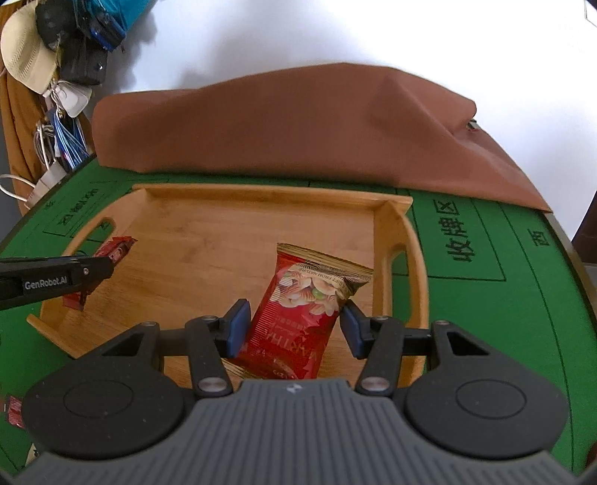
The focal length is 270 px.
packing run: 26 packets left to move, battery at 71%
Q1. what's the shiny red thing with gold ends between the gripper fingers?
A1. A snack packet.

Q2. 190 millimetres — is the red nut packet at (302, 313) closer than that to the camera?
A2. yes

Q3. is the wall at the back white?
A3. Yes, the back wall is white.

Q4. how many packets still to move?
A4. There are 26 packets left to move.

Q5. What is the range offset of the spot at pixel (439, 177) behind the spot at pixel (262, 475)?
A5. 299 millimetres

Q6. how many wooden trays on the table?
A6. There is one wooden tray.

